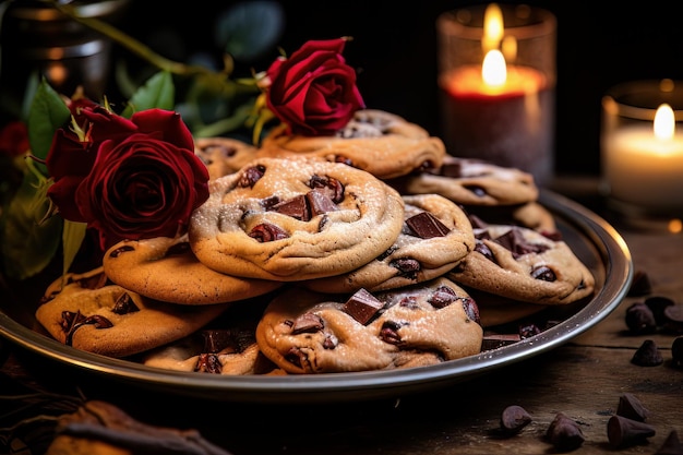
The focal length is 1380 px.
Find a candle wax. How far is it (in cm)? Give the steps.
Location: (500, 119)
Endpoints: (441, 87), (552, 146)
Span in pixels = √((552 − 441)² + (146 − 87)²) = 126 px
Actual span ≈ 7.3 cm
Distance from the camera = focal length × actual span / span in pixels = 1380 × 7.3 / 126 = 80.0 cm
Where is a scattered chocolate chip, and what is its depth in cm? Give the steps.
Location: (627, 431)
Endpoints: (607, 431), (655, 432)
Span in pixels = √((655 − 607)² + (432 − 431)²) = 48 px
Actual span ≈ 1.8 cm
Distance from the camera = focal length × actual span / span in pixels = 1380 × 1.8 / 48 = 51.8 cm
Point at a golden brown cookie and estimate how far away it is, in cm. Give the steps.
Location: (370, 327)
Endpoints: (256, 336), (477, 323)
Span in pixels = √((477 − 256)² + (336 − 323)²) = 221 px
Actual span ≈ 8.2 cm
Distance from the camera = focal length × actual span / span in pixels = 1380 × 8.2 / 221 = 51.2 cm
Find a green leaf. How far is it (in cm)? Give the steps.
Location: (45, 119)
Endpoints: (38, 157), (49, 85)
Span in pixels = √((49 − 38)² + (157 − 85)²) = 73 px
Actual span ≈ 3.2 cm
Distance from the camera = focal length × actual span / span in pixels = 1380 × 3.2 / 73 = 60.5 cm
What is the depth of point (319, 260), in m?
0.517
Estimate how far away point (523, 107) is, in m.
0.796
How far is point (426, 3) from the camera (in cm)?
89.8
